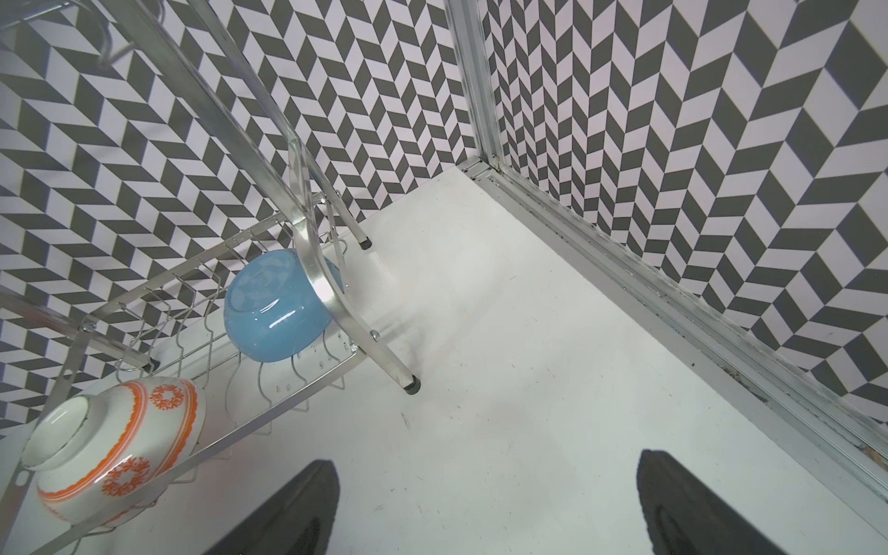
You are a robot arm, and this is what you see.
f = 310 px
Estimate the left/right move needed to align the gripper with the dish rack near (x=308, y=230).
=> left 11.2 centimetres
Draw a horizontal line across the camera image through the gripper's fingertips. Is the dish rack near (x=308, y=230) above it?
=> yes
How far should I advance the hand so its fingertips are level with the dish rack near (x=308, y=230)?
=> 14.3 centimetres
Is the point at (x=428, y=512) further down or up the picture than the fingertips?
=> down
